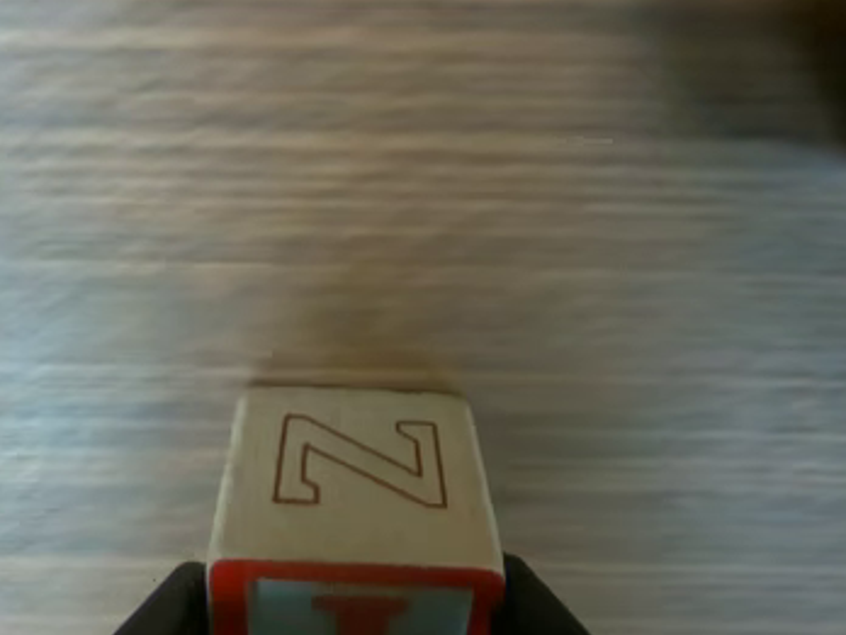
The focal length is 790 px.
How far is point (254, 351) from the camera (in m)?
0.099
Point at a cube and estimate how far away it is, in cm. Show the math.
Pixel: (358, 585)
Edges: (210, 559), (502, 570)
Span in the image = sqrt((502 - 210)**2 + (570 - 559)**2) = 292 px
Physical span ~ 3.0 cm
Distance from the camera = focal length * physical span / span in the image = 790 * 3.0 / 292 = 8.1 cm
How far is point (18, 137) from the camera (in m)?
0.086
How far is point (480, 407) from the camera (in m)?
0.103
